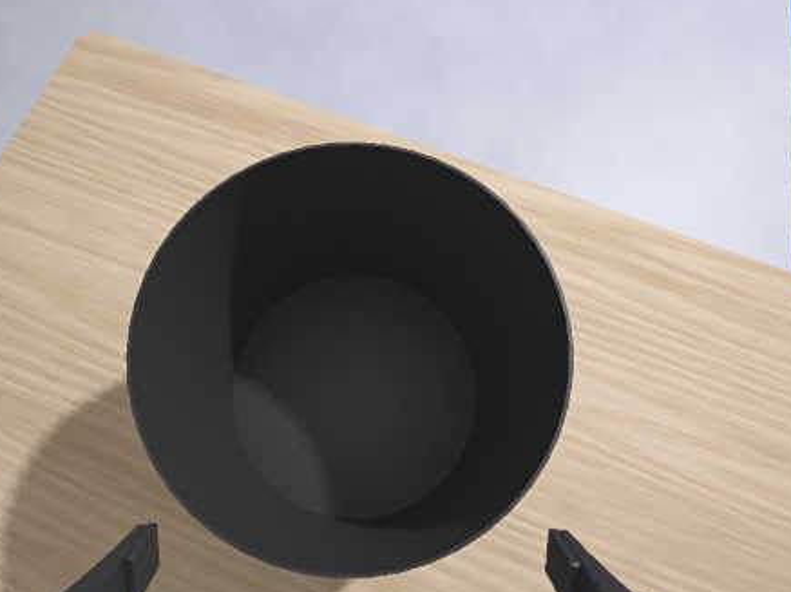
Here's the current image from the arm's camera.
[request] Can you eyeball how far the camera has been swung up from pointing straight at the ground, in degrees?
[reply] 19
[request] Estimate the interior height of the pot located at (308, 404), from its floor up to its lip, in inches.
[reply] 5.5
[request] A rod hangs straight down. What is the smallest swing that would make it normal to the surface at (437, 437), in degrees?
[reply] 0
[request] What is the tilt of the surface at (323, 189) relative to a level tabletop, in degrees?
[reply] 87
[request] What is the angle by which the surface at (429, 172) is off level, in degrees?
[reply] 88
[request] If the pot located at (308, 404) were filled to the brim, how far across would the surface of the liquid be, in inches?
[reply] 6.9
